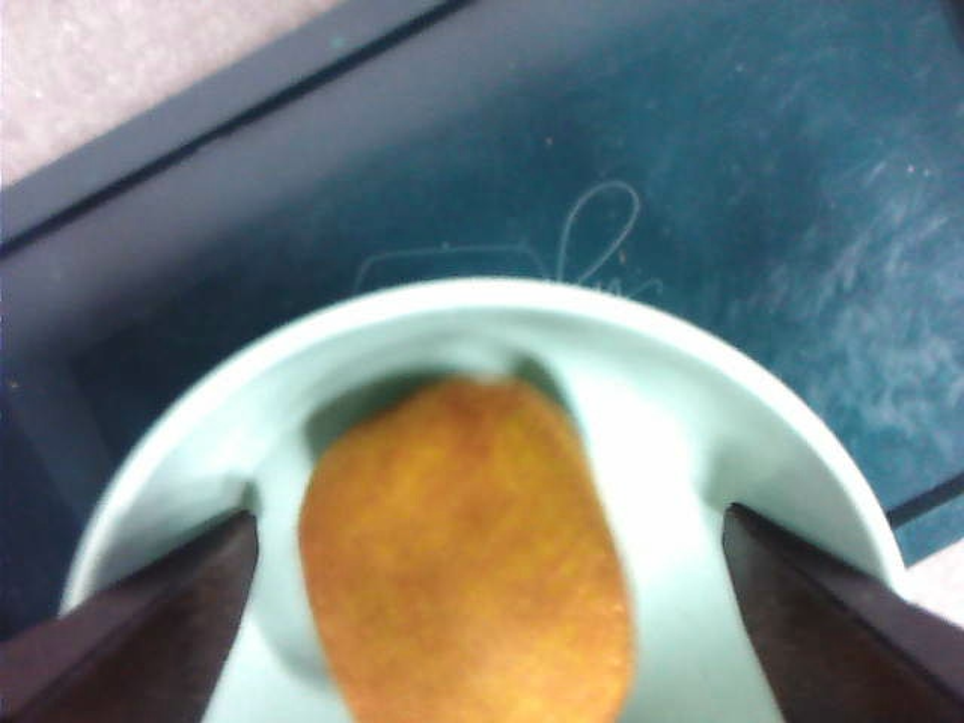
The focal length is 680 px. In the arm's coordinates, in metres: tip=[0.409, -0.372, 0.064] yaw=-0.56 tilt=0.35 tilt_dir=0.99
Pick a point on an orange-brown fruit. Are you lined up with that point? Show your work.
Orange-brown fruit: pixel (460, 579)
Where the gripper would land: (499, 526)
Gap right in the image ≈ -0.006 m
Gap up in the image ≈ -0.002 m
Image right, in the arm's axes = (cos(yaw), sin(yaw)) = (cos(-0.56), sin(-0.56)) = (0.847, -0.531)
Image up, in the arm's axes = (-sin(yaw), cos(yaw)) = (0.531, 0.847)
Move = gap right × image right + gap up × image up = -0.006 × (0.847, -0.531) + (-0.002) × (0.531, 0.847) = (-0.006, 0.001) m
New position = tip + move = (0.409, -0.372) + (-0.006, 0.001) = (0.403, -0.371) m
Distance to move = √((-0.006)² + 0.001²) = 0.006 m
Lined up (within 0.02 m)? 0.006 < 0.02, so yes
